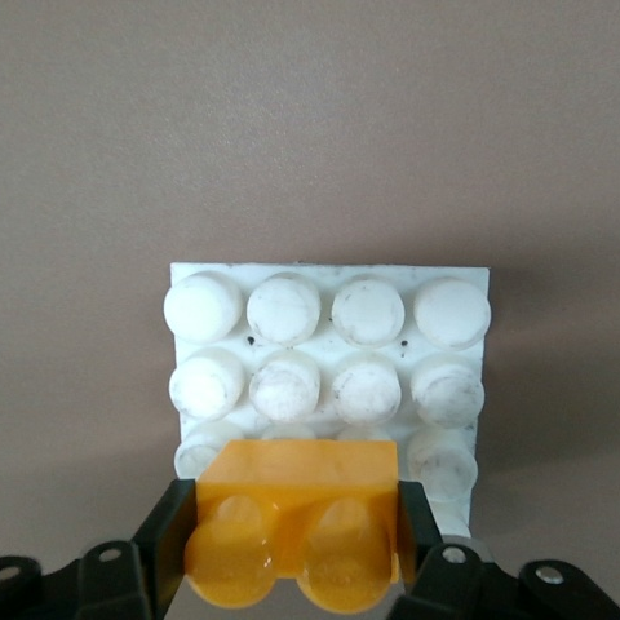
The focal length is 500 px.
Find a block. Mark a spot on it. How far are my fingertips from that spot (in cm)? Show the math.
Where the fingertips would meet: at (296, 504), depth ~ 16.4 cm
Block: at (295, 518), depth ~ 14.2 cm
Ahead = object depth - fingertip depth = 14.2 - 16.4 = -2.2 cm
Right of the fingertips ~ 0.1 cm
Down from the fingertips ~ -0.5 cm
Straight-line distance = sqrt(ahead**2 + right**2 + down**2) = sqrt((-2.2)**2 + 0.1**2 + (-0.5)**2) = 2.3 cm
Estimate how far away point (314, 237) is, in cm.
20.2
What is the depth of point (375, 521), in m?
0.14
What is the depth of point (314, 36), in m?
0.18
